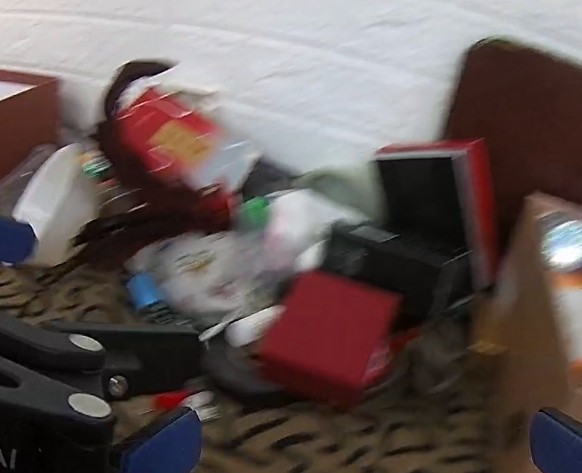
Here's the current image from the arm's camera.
1. What distance separates point (30, 287) from the camera? Answer in a sentence.
Point (30, 287) is at a depth of 15.7 inches.
2. which is deeper point (405, 244) or point (26, 28)
Answer in a sentence.
Seen from the camera, of point (405, 244) and point (26, 28) the further one is point (26, 28).
3. how far behind point (563, 351), depth-wise, is point (64, 217)? Answer in a sentence.
Behind point (563, 351), at a greater camera distance, sits point (64, 217), by 5.9 inches.
4. how far away is point (407, 398) from the camera in this shot
Answer in a sentence.
The camera is separated from point (407, 398) by 13.6 inches.
5. Quick one: depth of point (283, 384)? Answer in a sentence.
Seen from the camera, point (283, 384) lies at a depth of 12.4 inches.
